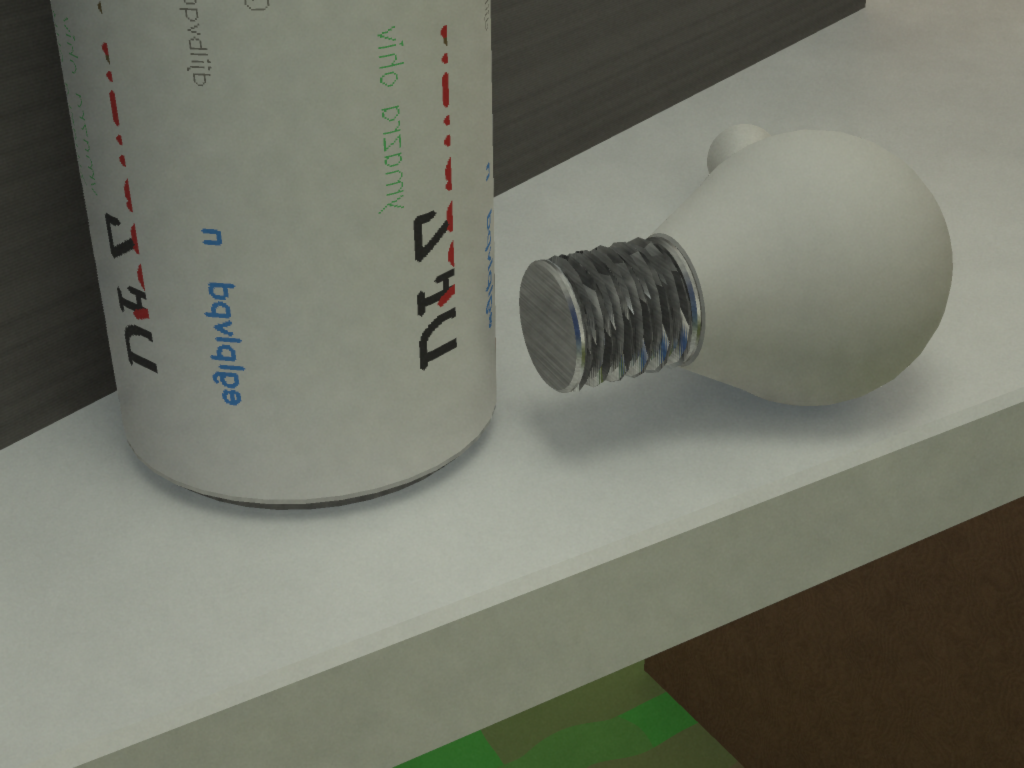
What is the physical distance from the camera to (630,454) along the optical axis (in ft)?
0.867

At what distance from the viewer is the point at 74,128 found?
0.756 ft

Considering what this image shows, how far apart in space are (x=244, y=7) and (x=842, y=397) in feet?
0.441

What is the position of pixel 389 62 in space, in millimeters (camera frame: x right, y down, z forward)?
(-19, -50, 211)

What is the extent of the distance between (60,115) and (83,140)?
1.37 inches

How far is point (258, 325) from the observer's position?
0.741 feet

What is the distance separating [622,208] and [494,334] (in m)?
0.121

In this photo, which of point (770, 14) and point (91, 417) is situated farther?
point (770, 14)

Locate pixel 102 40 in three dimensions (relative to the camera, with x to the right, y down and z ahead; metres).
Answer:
(-0.063, -0.053, 0.210)

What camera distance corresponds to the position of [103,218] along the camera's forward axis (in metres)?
0.231

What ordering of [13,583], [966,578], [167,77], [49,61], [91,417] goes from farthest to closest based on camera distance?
1. [966,578]
2. [91,417]
3. [49,61]
4. [13,583]
5. [167,77]

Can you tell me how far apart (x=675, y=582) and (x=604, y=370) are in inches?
1.61

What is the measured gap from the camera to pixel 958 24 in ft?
1.763

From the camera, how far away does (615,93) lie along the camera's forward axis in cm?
41.9

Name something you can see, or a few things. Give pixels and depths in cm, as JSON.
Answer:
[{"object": "bulb", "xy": [758, 279], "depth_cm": 24.7}]

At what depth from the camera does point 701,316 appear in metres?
0.250

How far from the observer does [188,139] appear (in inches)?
8.31

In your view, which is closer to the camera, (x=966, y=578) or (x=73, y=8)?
(x=73, y=8)
